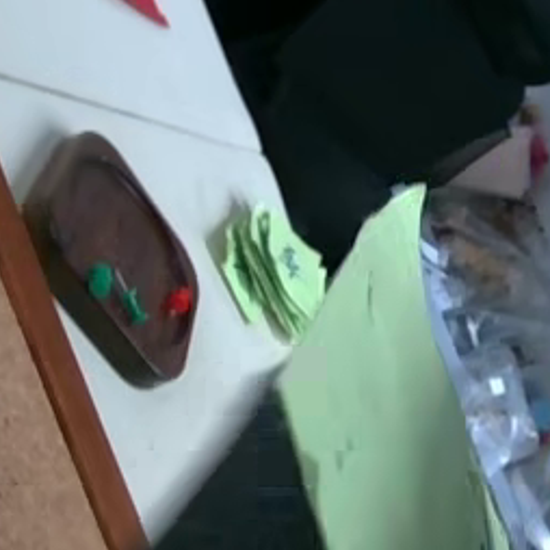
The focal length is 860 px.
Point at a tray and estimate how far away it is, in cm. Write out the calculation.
Pixel: (113, 260)
Opposite edges: (45, 160), (183, 368)
Apparent size = sqrt((183 - 45)^2 + (368 - 160)^2) = 250 px
Real size ≈ 9.4 cm
Depth = focal length * real size / apparent size = 860 * 9.4 / 250 = 32.3 cm
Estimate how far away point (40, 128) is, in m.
0.318
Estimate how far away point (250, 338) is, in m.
0.459
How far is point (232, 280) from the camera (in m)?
0.461
